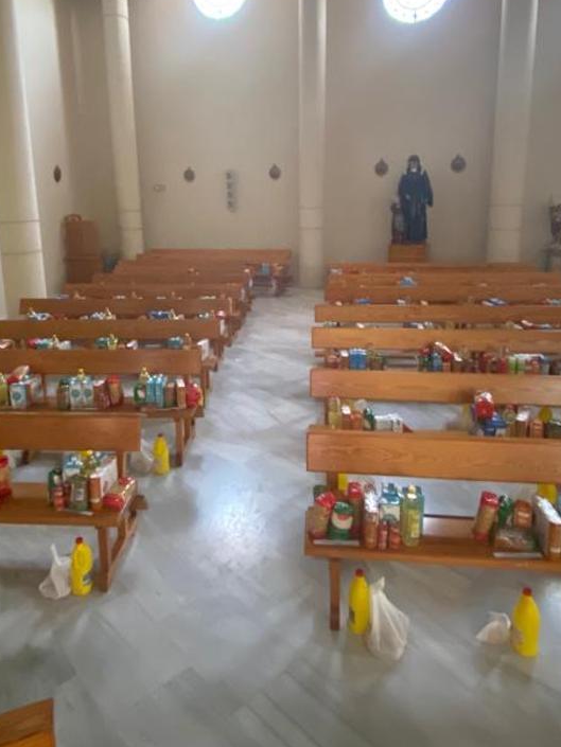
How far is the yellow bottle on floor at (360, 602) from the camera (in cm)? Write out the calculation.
Edge pixels: (359, 568), (359, 635)
Real size ≈ 29.9 cm
Size in the image = 635 - 568 = 67 px
Focal length ≈ 560 px
Depth = focal length · real size / size in the image = 560 · 29.9 / 67 = 249.9 cm
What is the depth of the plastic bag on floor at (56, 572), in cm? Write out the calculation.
Edge pixels: (65, 555), (51, 600)
Real size ≈ 23.5 cm
Size in the image = √((65 - 51)² + (600 - 555)²) = 47 px
Depth = focal length · real size / size in the image = 560 · 23.5 / 47 = 280.0 cm
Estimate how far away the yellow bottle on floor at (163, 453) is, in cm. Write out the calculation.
Edge pixels: (160, 435), (162, 476)
Real size ≈ 29.5 cm
Size in the image = √((162 - 160)² + (476 - 435)²) = 41 px
Depth = focal length · real size / size in the image = 560 · 29.5 / 41 = 402.9 cm
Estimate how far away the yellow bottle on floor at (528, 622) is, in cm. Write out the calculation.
Edge pixels: (526, 586), (525, 658)
Real size ≈ 30.9 cm
Size in the image = √((526 - 525)² + (658 - 586)²) = 72 px
Depth = focal length · real size / size in the image = 560 · 30.9 / 72 = 240.3 cm
